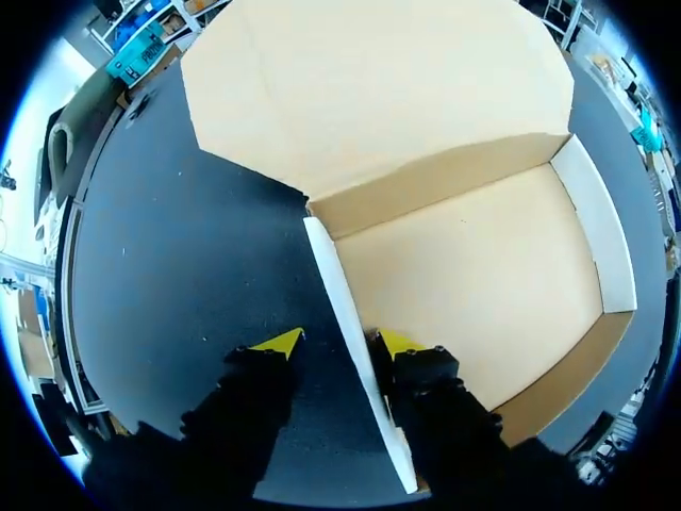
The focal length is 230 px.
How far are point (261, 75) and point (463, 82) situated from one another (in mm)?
193

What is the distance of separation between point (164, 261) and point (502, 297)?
0.768ft

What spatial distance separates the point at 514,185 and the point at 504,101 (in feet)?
0.305

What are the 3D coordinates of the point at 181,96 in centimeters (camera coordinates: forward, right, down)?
(19.4, -22.3, -21.3)

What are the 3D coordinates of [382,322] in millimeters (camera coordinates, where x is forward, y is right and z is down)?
(108, 20, 36)

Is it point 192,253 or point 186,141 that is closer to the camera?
point 192,253

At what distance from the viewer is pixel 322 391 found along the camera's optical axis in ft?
0.350

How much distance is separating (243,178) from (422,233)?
0.398 ft

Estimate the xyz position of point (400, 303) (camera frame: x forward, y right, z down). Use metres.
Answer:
(0.108, 0.029, 0.027)

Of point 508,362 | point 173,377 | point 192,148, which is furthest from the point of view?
point 192,148

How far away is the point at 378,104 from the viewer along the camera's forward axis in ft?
0.444

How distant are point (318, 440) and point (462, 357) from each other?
9.7 cm

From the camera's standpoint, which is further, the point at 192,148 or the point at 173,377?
the point at 192,148

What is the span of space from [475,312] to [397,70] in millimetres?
192

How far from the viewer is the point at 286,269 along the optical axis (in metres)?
0.123

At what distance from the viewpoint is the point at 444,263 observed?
4.27 inches

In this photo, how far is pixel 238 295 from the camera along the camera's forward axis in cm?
12.3

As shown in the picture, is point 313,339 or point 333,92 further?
point 333,92

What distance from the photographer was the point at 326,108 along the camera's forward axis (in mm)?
141

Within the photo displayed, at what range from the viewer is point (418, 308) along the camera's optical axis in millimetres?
106

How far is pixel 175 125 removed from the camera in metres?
0.176

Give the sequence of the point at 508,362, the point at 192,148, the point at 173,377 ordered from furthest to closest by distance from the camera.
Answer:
the point at 192,148
the point at 173,377
the point at 508,362

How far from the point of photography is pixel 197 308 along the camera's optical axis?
0.126 m
